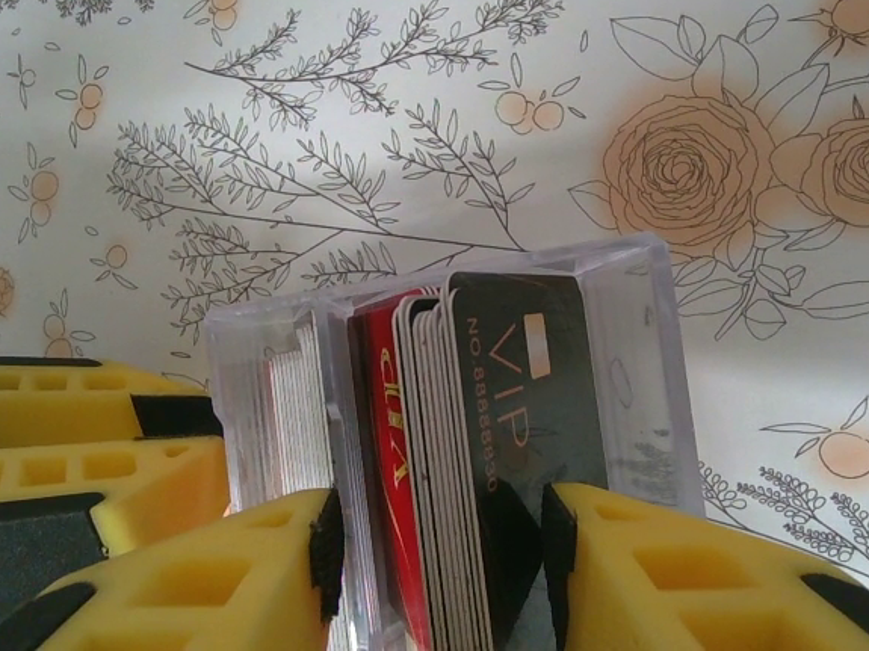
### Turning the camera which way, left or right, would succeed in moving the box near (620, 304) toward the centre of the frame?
right

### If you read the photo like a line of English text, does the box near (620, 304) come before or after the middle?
after

